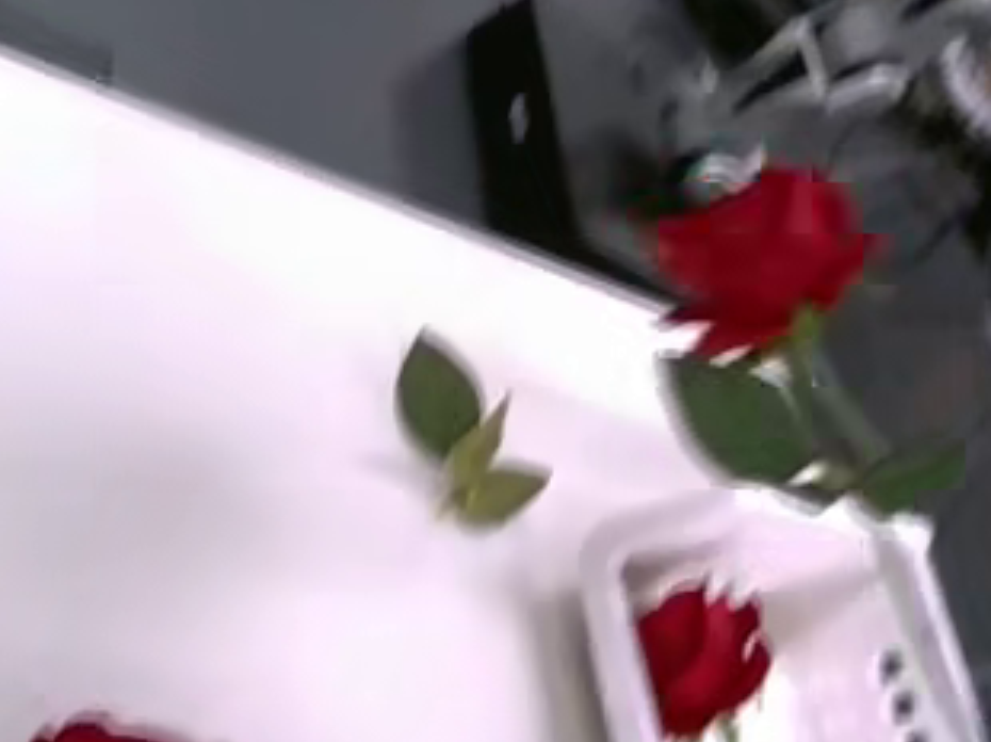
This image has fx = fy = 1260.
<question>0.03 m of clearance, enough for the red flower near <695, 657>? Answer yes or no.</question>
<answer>no</answer>
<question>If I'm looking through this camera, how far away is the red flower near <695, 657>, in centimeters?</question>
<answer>63.7</answer>
